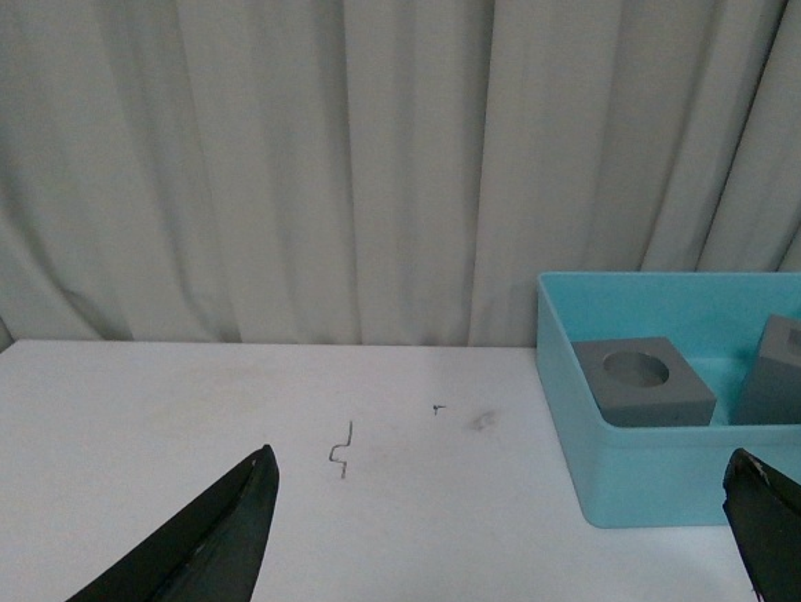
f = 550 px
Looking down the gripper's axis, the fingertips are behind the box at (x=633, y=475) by 19 centimeters.
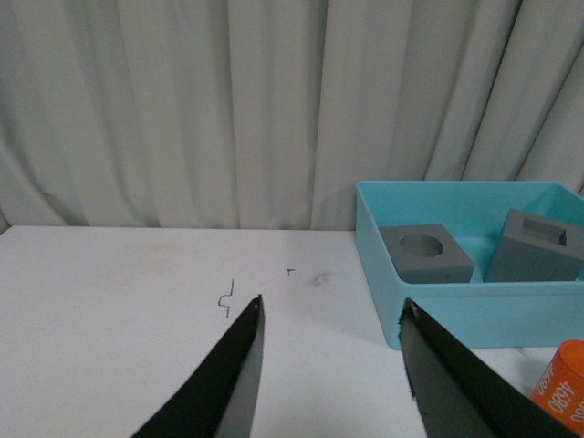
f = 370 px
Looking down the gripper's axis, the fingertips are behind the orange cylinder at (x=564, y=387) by 11 centimeters.
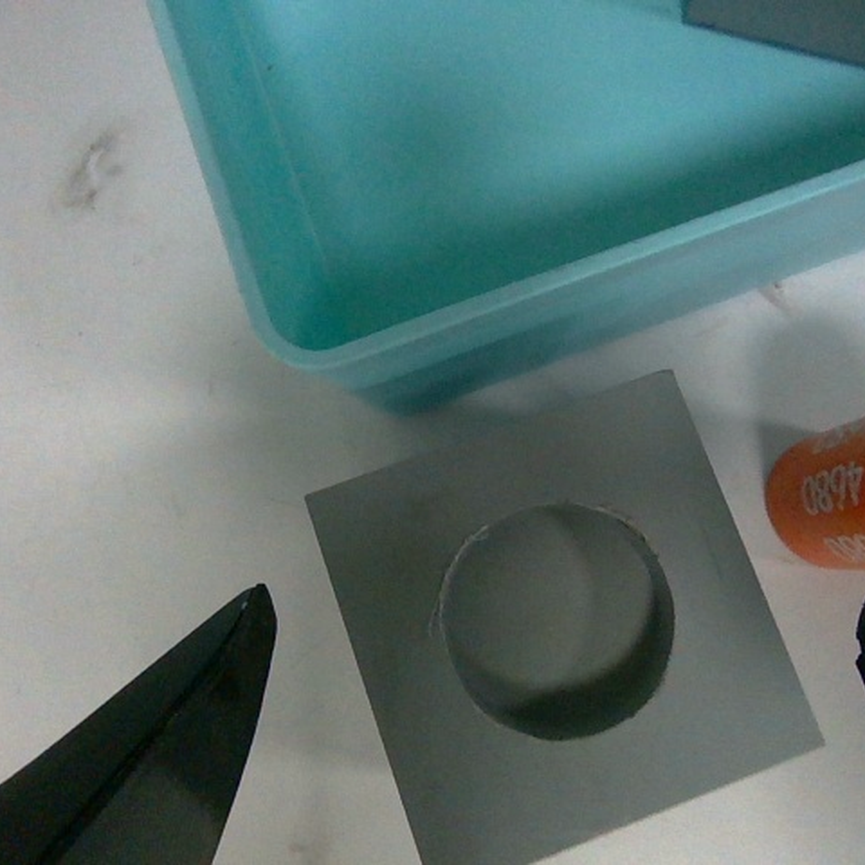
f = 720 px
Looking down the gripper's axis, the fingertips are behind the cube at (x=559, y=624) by 5 centimeters.
